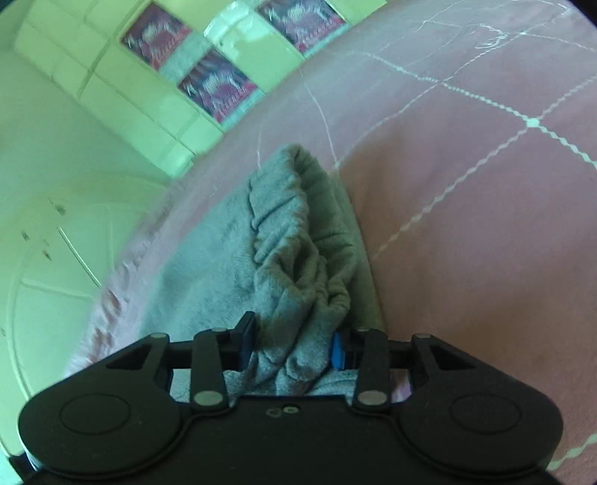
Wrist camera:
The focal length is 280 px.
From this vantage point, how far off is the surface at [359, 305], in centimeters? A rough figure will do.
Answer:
Its depth is about 13 cm.
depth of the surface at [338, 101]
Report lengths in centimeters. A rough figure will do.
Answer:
That's 40 cm.
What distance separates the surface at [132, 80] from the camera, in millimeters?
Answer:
1462 mm, roughly.
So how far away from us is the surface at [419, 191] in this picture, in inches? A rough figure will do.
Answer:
That's 6 in.
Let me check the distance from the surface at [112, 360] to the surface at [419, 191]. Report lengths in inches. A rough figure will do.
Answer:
About 7 in.
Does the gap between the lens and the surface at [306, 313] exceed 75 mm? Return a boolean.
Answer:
True
